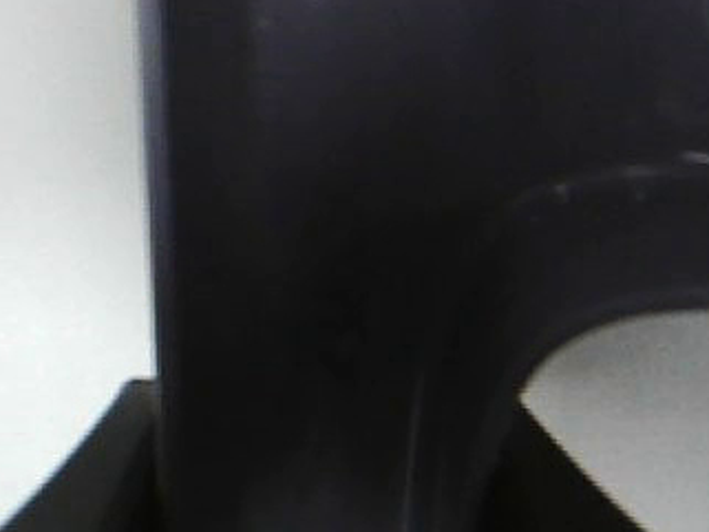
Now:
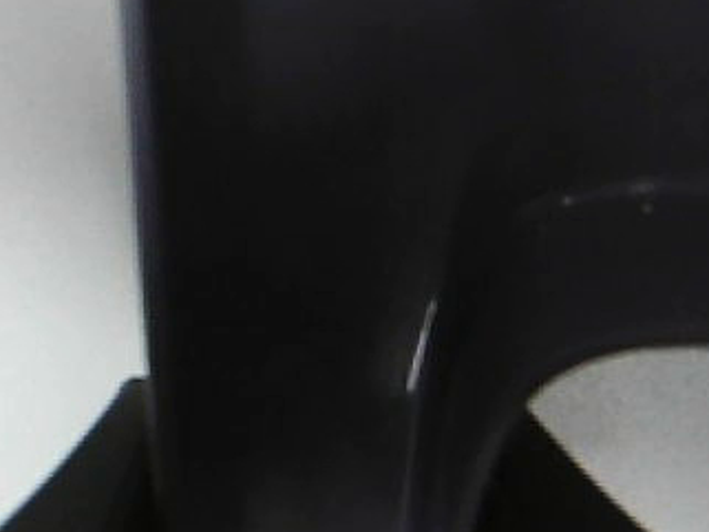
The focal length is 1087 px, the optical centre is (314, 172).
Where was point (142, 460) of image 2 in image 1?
on the gripper
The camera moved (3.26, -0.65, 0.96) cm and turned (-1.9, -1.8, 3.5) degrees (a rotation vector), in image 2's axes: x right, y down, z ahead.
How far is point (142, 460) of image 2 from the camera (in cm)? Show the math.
Match in image 1: it moves with the camera, so can't triangulate
Depth by eye ≈ 9.7 cm
